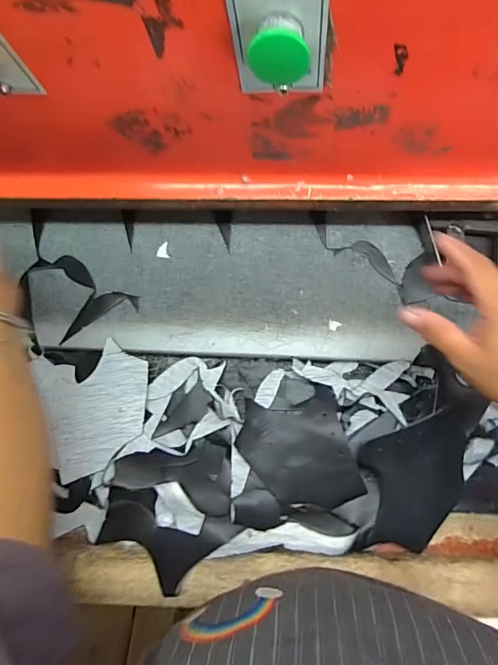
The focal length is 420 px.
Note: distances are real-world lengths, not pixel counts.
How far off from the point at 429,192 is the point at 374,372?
200 mm

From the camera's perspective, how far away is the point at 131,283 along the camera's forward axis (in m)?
0.490

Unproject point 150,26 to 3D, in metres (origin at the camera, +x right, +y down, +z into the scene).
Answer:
(-0.062, -0.194, 0.249)

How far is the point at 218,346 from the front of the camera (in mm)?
466

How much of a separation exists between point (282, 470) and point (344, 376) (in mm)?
119

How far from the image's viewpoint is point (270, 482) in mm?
443

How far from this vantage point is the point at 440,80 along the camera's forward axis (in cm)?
27.1

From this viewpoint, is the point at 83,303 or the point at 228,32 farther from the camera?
the point at 83,303

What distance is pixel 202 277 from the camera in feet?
1.582

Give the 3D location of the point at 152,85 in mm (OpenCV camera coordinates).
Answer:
(-72, -187, 302)

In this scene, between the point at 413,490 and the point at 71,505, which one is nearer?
the point at 413,490

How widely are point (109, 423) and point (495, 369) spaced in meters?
0.381

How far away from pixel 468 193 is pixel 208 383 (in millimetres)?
339

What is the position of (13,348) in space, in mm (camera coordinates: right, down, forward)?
(-188, 10, 359)

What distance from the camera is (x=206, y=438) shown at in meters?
0.477

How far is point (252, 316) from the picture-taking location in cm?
46.9

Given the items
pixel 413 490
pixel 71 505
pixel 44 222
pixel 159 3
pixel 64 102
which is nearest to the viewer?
pixel 159 3

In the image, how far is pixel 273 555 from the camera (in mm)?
421

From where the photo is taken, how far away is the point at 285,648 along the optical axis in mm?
241

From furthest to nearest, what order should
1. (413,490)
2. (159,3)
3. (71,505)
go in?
(71,505) → (413,490) → (159,3)

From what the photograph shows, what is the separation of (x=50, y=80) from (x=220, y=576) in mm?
438

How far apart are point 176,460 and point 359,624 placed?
25.5 cm

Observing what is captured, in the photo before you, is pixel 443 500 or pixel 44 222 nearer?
pixel 443 500
